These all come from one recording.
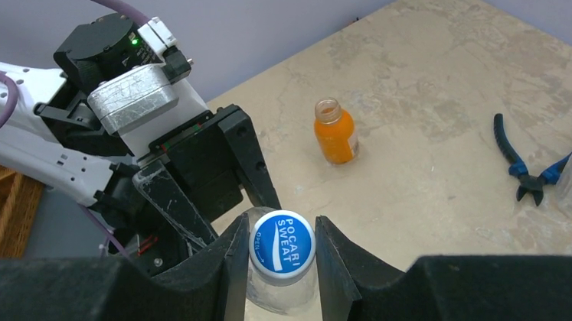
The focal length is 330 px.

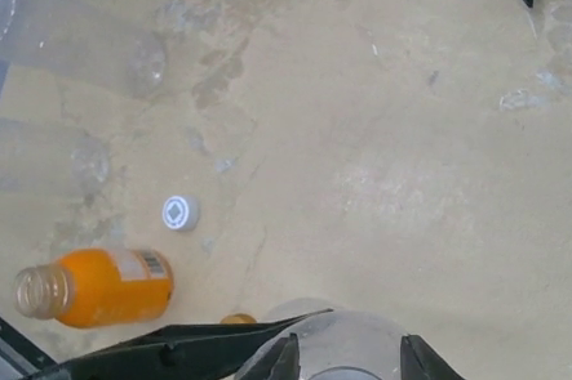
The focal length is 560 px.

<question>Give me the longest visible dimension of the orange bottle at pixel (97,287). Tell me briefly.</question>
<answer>The span of the orange bottle at pixel (97,287) along its longest direction is 11.6 cm.</answer>
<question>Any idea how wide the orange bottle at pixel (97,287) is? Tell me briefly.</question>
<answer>The real width of the orange bottle at pixel (97,287) is roughly 6.2 cm.</answer>
